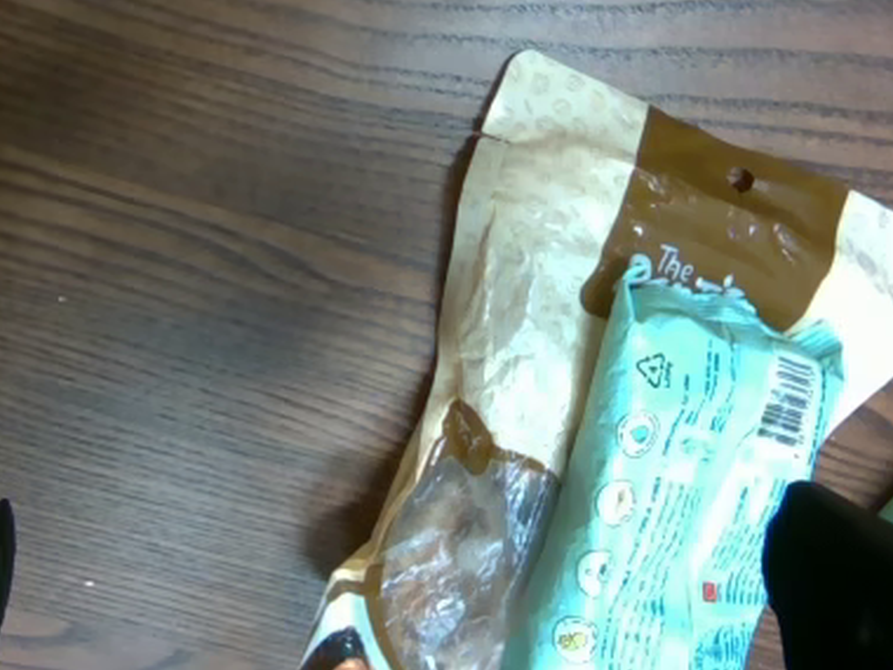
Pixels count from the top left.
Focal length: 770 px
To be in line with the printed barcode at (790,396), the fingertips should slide 12.1 centimetres to the right.
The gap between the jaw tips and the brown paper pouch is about 14.7 centimetres.
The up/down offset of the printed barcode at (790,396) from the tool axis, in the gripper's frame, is 5.8 centimetres down.
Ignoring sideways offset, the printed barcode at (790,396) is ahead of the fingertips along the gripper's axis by 10.4 centimetres.
